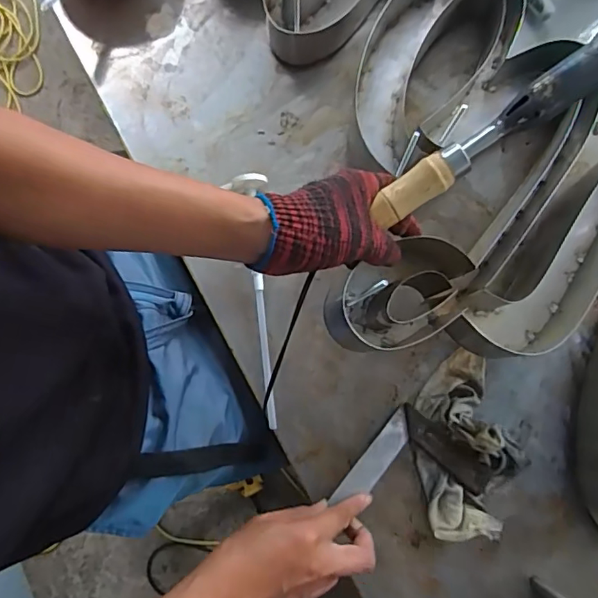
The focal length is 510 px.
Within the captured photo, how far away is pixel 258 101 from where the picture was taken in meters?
0.600

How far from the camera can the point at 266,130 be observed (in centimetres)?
59.8

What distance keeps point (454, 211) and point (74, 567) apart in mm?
1200

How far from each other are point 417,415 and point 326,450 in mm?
101

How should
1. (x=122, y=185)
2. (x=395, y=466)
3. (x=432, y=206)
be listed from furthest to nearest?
(x=432, y=206) > (x=395, y=466) > (x=122, y=185)

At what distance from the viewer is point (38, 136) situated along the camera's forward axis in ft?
1.111

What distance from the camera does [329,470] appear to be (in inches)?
20.63

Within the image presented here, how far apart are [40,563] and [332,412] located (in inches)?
42.12

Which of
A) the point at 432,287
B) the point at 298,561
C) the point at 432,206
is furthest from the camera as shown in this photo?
the point at 432,206

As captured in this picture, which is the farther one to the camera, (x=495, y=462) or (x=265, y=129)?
(x=265, y=129)

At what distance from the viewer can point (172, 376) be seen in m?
0.514

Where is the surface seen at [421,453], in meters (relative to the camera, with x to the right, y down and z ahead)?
(0.126, 0.158, 0.519)

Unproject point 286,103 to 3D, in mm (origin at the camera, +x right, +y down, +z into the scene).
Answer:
(-15, -234, 606)

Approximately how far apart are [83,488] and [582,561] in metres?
0.479

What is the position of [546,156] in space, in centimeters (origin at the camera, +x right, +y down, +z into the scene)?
(26.4, -15.2, 53.9)

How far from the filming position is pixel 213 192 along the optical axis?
14.67 inches

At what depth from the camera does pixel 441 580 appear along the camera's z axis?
0.510 meters

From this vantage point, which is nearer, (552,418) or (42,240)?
(42,240)

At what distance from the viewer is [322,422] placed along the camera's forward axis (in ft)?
1.768

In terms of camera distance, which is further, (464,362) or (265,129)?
(265,129)

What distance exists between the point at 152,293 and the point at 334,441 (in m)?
0.247

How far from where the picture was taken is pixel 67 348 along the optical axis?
377 millimetres

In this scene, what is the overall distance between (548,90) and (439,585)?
46.6 cm
